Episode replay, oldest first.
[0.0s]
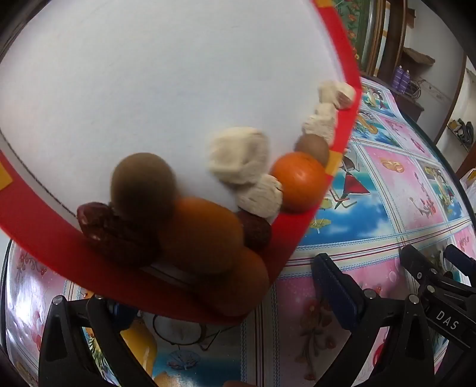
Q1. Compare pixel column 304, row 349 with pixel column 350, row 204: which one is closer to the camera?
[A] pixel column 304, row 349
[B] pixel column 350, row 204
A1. A

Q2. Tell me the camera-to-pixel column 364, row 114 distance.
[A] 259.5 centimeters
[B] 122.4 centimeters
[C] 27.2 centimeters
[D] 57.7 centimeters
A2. C

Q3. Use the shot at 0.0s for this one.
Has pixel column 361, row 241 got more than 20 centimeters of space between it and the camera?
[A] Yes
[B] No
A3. B

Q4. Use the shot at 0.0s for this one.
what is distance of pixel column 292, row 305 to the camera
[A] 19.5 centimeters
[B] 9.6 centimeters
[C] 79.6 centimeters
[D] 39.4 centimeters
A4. B

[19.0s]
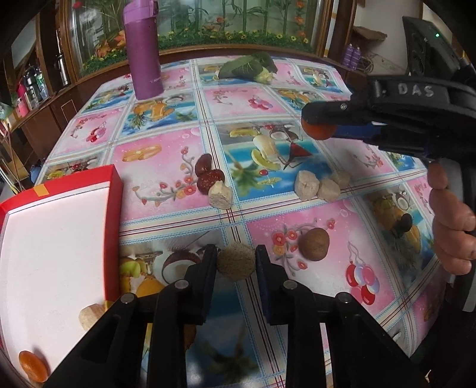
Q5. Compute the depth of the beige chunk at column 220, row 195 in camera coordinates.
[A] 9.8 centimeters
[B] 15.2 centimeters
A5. B

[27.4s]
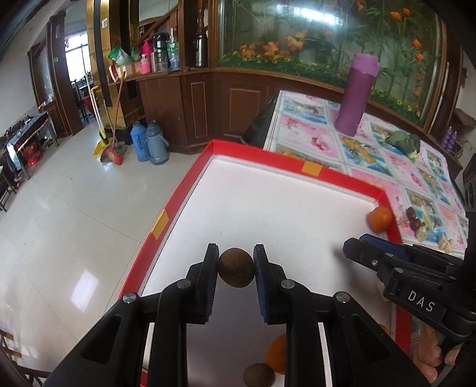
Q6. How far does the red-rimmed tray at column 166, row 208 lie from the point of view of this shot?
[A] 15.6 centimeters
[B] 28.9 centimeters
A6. A

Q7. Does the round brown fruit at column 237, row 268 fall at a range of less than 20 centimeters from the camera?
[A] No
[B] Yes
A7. B

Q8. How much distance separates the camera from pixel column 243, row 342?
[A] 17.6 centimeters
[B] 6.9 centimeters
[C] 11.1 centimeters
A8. C

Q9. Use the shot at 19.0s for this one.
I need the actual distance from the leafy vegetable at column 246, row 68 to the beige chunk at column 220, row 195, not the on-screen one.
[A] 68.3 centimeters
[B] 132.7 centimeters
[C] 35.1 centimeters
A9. C

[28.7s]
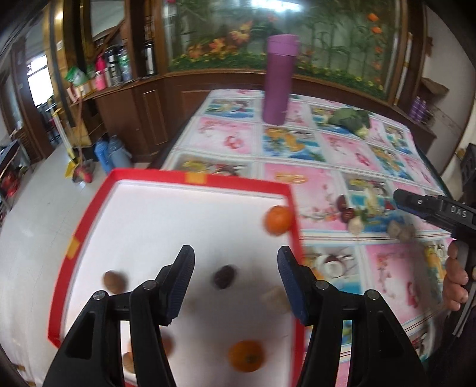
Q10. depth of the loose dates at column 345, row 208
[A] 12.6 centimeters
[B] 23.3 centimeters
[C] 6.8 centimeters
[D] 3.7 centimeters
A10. B

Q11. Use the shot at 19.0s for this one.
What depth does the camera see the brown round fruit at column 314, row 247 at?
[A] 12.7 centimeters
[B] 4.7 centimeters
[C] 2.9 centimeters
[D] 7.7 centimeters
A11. A

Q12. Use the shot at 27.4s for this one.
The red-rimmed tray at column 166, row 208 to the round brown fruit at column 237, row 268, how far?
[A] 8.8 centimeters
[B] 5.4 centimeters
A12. A

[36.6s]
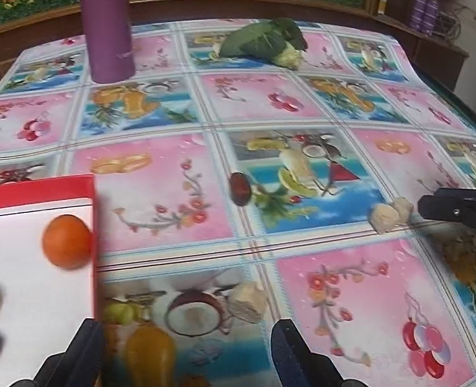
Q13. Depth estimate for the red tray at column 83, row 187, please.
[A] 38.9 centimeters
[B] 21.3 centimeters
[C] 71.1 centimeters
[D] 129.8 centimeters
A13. B

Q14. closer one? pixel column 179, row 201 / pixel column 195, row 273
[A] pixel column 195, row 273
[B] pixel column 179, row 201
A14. A

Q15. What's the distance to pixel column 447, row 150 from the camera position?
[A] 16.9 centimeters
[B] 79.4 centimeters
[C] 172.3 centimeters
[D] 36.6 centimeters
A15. D

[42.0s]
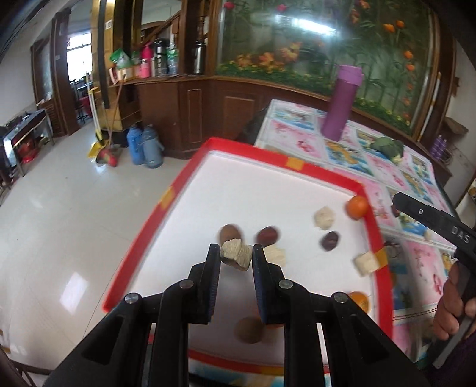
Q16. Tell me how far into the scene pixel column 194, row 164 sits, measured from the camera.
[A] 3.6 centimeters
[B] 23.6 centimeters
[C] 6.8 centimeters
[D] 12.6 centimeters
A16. B

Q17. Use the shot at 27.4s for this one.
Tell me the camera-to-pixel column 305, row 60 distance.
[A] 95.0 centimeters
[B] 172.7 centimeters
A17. A

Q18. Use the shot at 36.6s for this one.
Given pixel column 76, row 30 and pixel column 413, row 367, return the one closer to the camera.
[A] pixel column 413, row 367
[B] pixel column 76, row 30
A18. A

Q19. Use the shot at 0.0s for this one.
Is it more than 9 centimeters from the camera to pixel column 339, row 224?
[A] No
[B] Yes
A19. B

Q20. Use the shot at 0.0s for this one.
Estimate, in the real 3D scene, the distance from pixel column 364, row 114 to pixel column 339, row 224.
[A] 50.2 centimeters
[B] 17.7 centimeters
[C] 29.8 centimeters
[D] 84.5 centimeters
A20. C

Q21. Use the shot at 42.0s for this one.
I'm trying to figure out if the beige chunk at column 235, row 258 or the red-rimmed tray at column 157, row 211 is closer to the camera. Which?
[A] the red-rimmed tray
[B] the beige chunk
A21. B

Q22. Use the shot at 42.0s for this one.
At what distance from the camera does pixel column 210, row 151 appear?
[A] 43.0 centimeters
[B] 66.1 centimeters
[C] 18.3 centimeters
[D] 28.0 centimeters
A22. D

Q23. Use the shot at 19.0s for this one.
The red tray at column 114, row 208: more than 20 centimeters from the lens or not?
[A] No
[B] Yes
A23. A

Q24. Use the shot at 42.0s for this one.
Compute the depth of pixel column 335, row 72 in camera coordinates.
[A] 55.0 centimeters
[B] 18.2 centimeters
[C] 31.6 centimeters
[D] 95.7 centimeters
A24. D

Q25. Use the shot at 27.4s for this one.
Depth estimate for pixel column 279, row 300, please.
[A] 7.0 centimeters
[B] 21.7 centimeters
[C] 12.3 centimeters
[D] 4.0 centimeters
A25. A

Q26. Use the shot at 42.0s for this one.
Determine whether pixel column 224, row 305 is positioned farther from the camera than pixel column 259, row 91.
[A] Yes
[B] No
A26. B

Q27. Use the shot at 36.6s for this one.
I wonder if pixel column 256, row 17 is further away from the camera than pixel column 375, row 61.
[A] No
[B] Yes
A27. B

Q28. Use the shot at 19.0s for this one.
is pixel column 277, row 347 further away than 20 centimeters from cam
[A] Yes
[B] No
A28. B

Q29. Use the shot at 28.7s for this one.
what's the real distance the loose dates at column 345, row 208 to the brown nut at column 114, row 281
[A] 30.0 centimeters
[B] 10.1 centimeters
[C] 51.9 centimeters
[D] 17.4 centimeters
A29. A

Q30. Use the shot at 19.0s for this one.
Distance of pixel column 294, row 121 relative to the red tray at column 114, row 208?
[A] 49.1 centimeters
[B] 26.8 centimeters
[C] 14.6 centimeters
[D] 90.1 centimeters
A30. B

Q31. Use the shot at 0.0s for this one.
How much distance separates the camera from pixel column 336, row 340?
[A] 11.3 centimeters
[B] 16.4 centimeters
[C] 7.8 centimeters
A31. C

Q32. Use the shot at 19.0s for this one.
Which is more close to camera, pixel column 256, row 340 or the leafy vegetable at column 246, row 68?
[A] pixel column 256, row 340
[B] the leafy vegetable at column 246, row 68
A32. A

